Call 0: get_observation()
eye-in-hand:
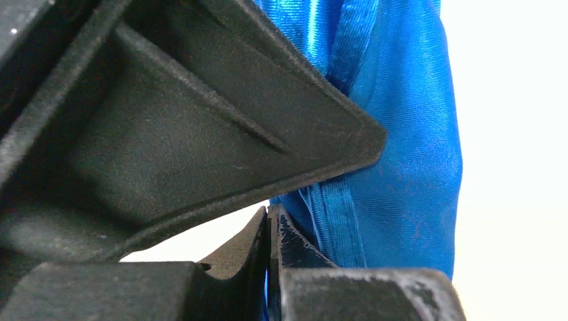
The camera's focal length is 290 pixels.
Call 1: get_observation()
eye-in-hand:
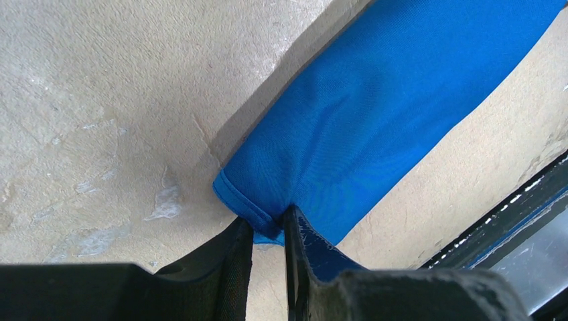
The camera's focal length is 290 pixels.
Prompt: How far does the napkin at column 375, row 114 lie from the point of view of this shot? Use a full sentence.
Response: In camera coordinates, the napkin at column 375, row 114 has a depth of 130 mm.

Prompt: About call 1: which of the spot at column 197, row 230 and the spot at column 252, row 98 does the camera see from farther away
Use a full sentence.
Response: Comparing the spot at column 197, row 230 with the spot at column 252, row 98, the object at greater depth is the spot at column 197, row 230.

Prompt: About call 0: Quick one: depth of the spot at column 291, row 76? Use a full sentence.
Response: The distance from the camera to the spot at column 291, row 76 is 80 mm.

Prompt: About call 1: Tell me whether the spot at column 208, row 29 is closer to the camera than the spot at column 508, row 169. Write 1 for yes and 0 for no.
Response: 1

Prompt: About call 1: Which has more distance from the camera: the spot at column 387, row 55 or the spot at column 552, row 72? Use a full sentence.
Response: Ranking the spot at column 552, row 72 and the spot at column 387, row 55 by depth, the farther comes out as the spot at column 552, row 72.

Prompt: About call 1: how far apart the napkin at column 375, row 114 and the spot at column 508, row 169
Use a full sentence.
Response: The estimated distance from the spot at column 508, row 169 to the napkin at column 375, row 114 is 202 mm.

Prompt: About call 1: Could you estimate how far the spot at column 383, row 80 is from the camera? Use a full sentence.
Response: From where the picture was taken, the spot at column 383, row 80 is about 123 mm away.

